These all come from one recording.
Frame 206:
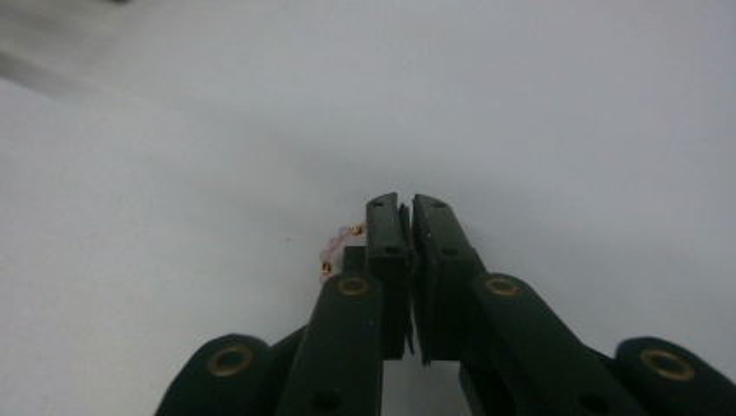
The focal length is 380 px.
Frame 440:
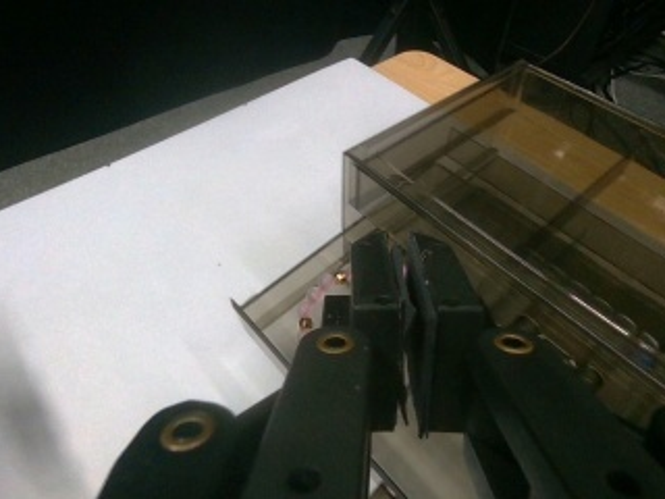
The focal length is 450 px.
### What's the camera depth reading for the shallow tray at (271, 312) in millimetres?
Looks like 221mm.

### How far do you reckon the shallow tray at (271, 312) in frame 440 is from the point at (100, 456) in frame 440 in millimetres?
~108mm

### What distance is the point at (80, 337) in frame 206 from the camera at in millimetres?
107mm from the camera.

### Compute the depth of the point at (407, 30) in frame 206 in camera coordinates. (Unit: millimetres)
Approximately 168mm.

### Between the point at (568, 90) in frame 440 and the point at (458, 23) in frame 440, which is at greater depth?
The more distant is the point at (458, 23) in frame 440.

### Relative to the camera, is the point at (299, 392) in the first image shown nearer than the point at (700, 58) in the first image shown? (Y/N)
Y

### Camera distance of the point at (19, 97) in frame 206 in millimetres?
Approximately 144mm.

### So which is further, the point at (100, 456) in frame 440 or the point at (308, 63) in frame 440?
That's the point at (308, 63) in frame 440.

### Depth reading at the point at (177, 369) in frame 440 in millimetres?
Roughly 250mm.

